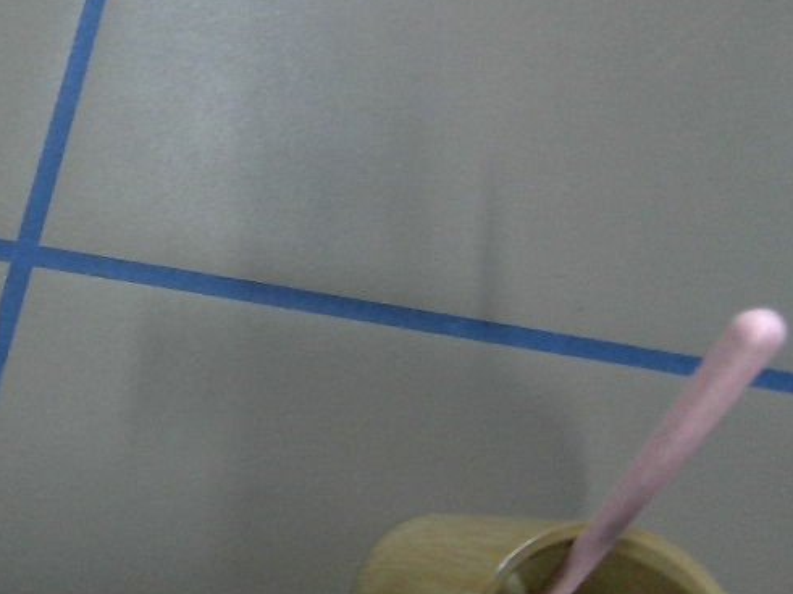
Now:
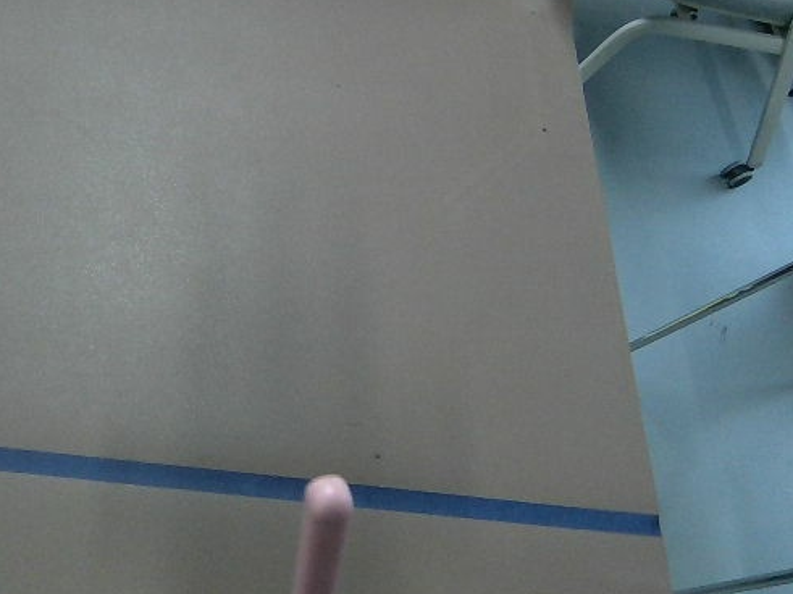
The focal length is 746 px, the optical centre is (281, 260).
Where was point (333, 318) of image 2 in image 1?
[538, 171]
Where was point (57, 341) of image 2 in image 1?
[272, 180]
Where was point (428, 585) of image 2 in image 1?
[624, 430]
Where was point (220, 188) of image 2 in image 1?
[424, 30]
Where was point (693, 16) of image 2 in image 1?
out of view
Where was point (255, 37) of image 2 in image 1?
out of view
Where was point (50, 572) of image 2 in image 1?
[278, 391]
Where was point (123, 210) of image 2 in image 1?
[329, 51]
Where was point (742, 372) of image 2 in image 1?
out of view
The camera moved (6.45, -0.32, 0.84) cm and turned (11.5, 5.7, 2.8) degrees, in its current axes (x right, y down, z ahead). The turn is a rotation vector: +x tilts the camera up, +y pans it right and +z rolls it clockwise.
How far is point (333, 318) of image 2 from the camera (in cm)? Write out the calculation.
In image 1: (538, 171)
Lens distortion: small
With the camera's turn undone = (538, 171) rotated by (-11.5, -5.7, -2.8) degrees = (455, 311)
Shift in x = 455 - 333 = 122 px
Pixels from centre = 455 - 281 = 174 px
Depth = (focal length * move right - pixels from centre * move ahead) / shift = (746 * 6.45 - 174 * 0.84) / 122 = (4811.7 - 146.16) / 122 = 4665.54 / 122 = 38.2 cm
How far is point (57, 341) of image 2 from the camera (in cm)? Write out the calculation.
In image 1: (272, 180)
Lens distortion: small
With the camera's turn undone = (272, 180) rotated by (-11.5, -5.7, -2.8) degrees = (197, 333)
Shift in x = 197 - 57 = 140 px
Pixels from centre = 197 - 281 = -84 px
Depth = (focal length * move right - pixels from centre * move ahead) / shift = (746 * 6.45 - (-84) * 0.84) / 140 = (4811.7 - (-70.56)) / 140 = 4882.26 / 140 = 34.9 cm
